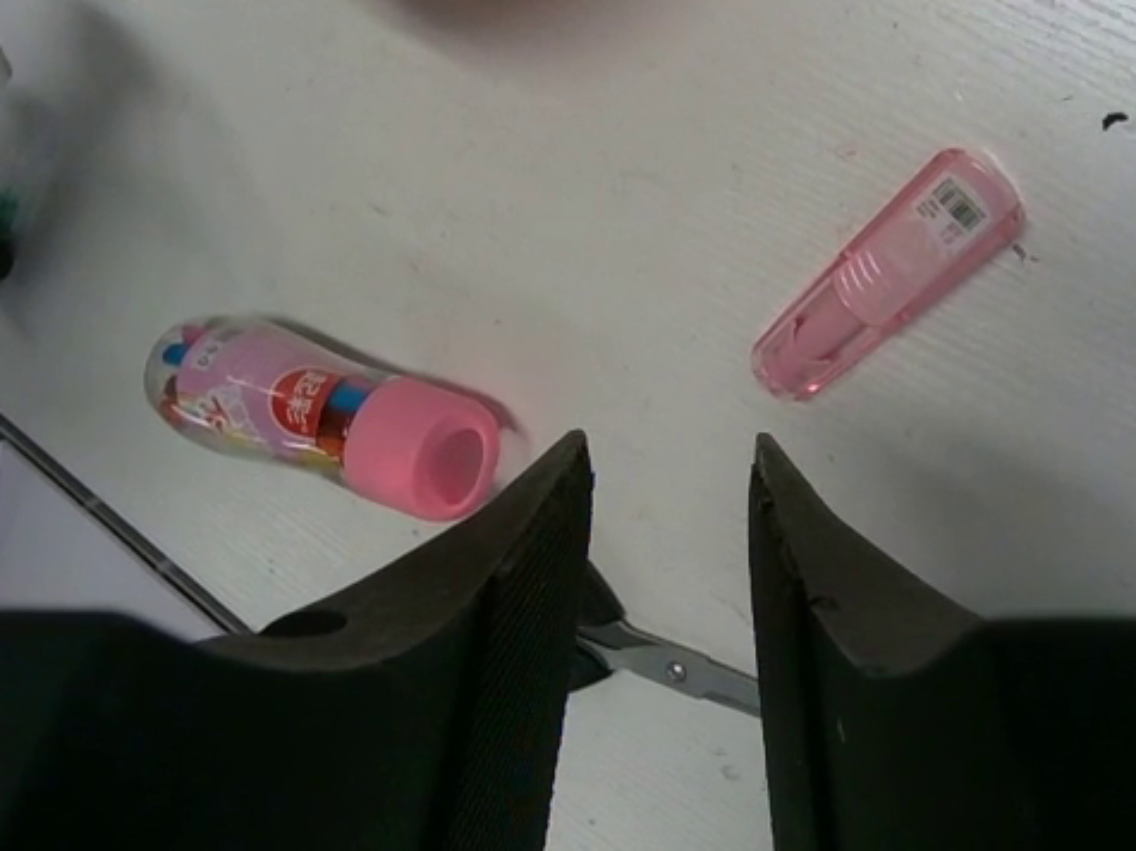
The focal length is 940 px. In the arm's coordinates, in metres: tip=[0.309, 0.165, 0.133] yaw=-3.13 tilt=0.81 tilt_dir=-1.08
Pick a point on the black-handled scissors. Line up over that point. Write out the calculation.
Black-handled scissors: pixel (608, 646)
Going straight down, the gripper lands at: (872, 338)
Gap right in the image ≈ -0.090 m
Gap up in the image ≈ -0.115 m
Image right, in the arm's axes = (cos(yaw), sin(yaw)) = (cos(-3.13), sin(-3.13)) = (-1.000, -0.012)
Image up, in the arm's axes = (-sin(yaw), cos(yaw)) = (0.012, -1.000)
Move = gap right * image right + gap up * image up = -0.090 * (-1.000, -0.012) + (-0.115) * (0.012, -1.000) = (0.089, 0.116) m
New position = tip + move = (0.309, 0.165) + (0.089, 0.116) = (0.398, 0.281) m
Distance to move = sqrt(0.089^2 + 0.116^2) = 0.146 m
Lined up before the move (within 0.02 m)? 0.146 >= 0.02, so no
